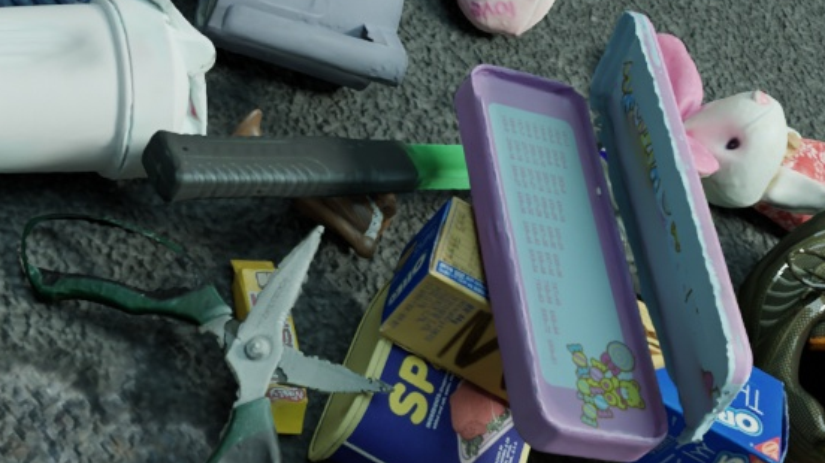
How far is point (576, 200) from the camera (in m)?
0.594
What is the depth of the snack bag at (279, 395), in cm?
69.6
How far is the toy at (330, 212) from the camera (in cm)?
75.7
